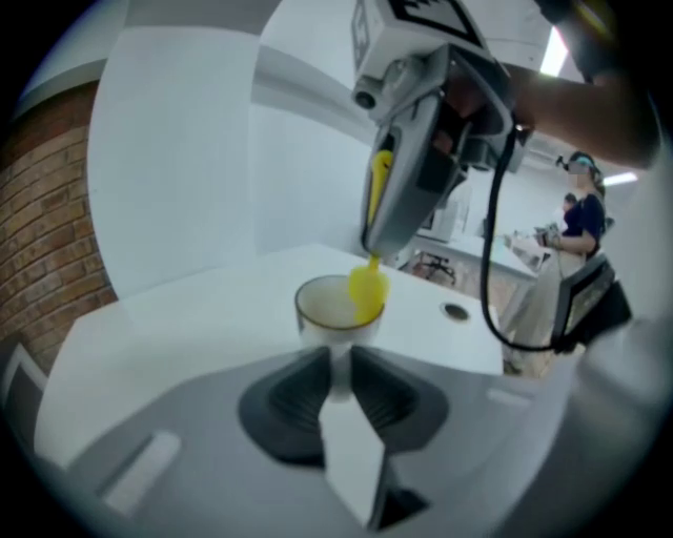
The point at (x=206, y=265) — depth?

34.9 cm

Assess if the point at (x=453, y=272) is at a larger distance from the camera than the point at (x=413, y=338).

yes

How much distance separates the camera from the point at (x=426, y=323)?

22.2 cm

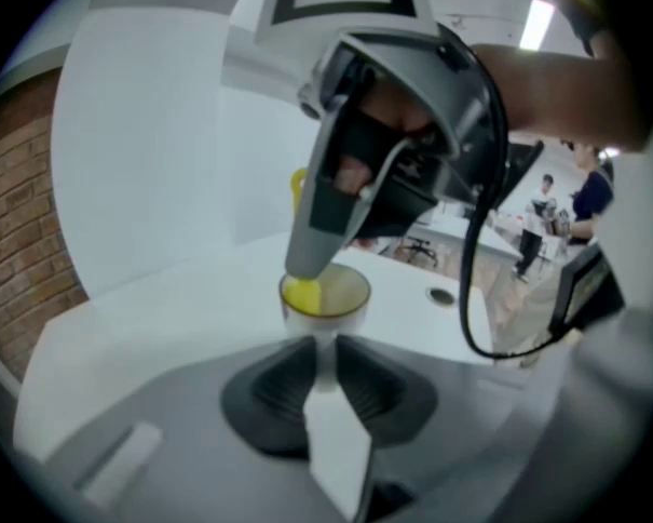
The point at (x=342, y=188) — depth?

8.2 cm

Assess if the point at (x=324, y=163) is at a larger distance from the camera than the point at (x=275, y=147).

no

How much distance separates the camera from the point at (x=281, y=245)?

43.8 cm

